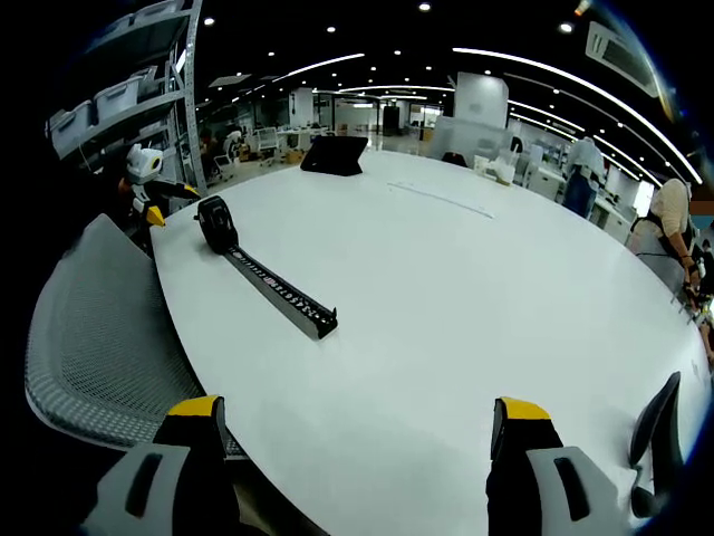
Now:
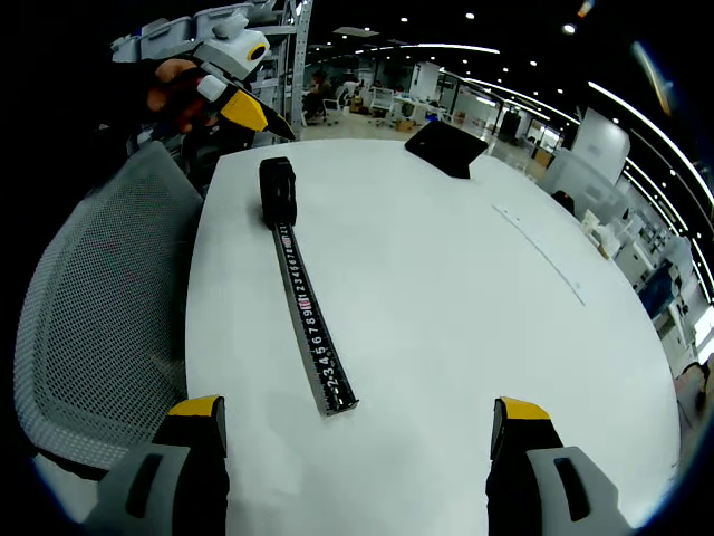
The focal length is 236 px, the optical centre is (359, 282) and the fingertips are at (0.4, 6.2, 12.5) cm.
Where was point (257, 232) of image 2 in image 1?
[210, 260]
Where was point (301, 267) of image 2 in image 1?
[257, 265]
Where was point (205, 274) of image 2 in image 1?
[179, 298]
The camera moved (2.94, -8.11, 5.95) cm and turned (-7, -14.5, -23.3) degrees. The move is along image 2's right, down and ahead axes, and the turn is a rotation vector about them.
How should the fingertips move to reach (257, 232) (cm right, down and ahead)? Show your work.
Same point in image 1: (210, 260)
Lens distortion: too large to triangulate
Estimated depth ≈ 29.6 cm
Right of the camera ≈ -14.0 cm
Down from the camera ≈ -6.8 cm
Offset = (right, down, depth) - fingertips = (-14.0, -6.8, 29.6) - (0.4, 6.2, 12.5) = (-14.4, -13.0, 17.1) cm
Would the fingertips close on that exact spot? no
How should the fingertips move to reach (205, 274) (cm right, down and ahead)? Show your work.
Same point in image 1: (179, 298)
Lens distortion: too large to triangulate
Estimated depth ≈ 24.0 cm
Right of the camera ≈ -18.5 cm
Down from the camera ≈ -1.1 cm
Offset = (right, down, depth) - fingertips = (-18.5, -1.1, 24.0) - (0.4, 6.2, 12.5) = (-18.9, -7.3, 11.5) cm
Would the fingertips close on that exact spot? no
